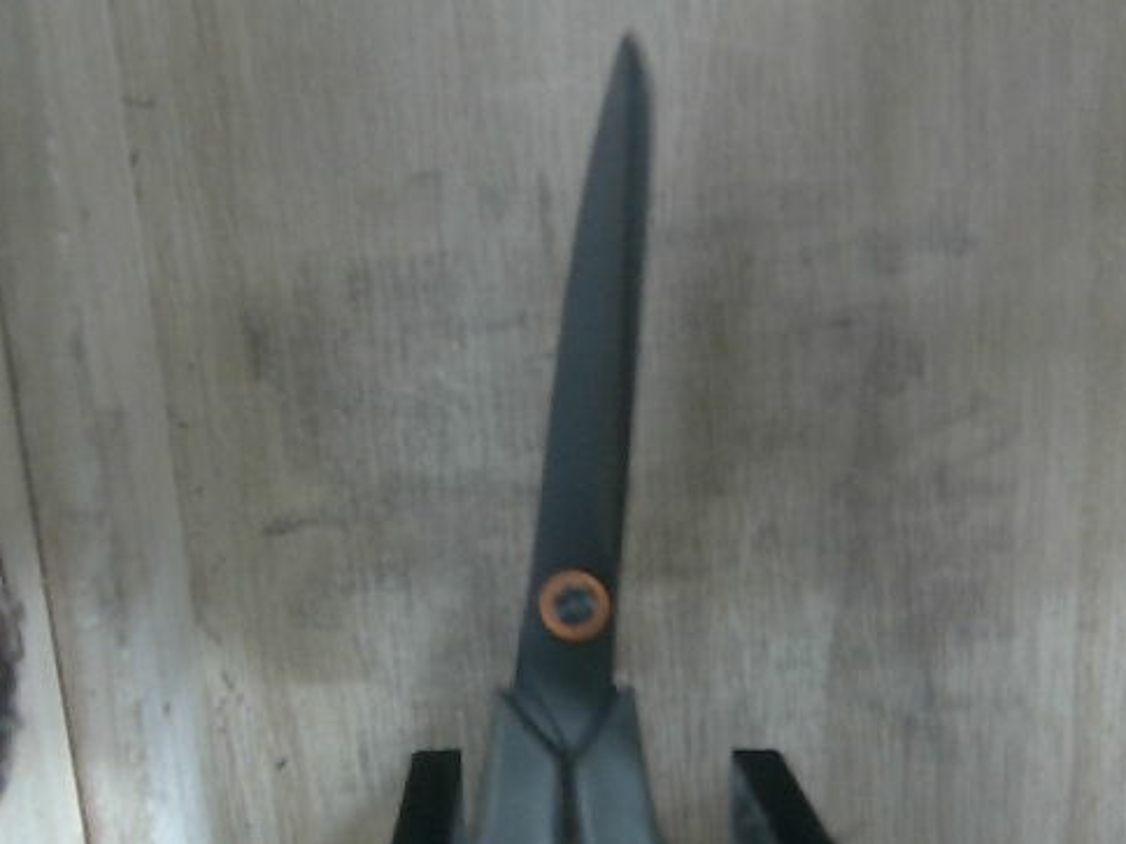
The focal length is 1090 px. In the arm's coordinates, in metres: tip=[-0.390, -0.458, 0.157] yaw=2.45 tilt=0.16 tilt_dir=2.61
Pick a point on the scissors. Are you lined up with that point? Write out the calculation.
Scissors: pixel (592, 491)
Spot straight below the gripper: (585, 768)
Error right in the image ≈ 0.002 m
Error up in the image ≈ 0.043 m
Image right, in the arm's axes = (cos(yaw), sin(yaw)) = (cos(2.45), sin(2.45)) = (-0.770, 0.638)
Image up, in the arm's axes = (-sin(yaw), cos(yaw)) = (-0.638, -0.770)
Move = error right * image right + error up * image up = 0.002 * (-0.770, 0.638) + 0.043 * (-0.638, -0.770) = (-0.029, -0.032) m
New position = tip + move = (-0.390, -0.458) + (-0.029, -0.032) = (-0.419, -0.490) m
Length of the move = sqrt((-0.029)^2 + (-0.032)^2) = 0.043 m
Lined up (within 0.02 m)? 0.043 >= 0.02, so no
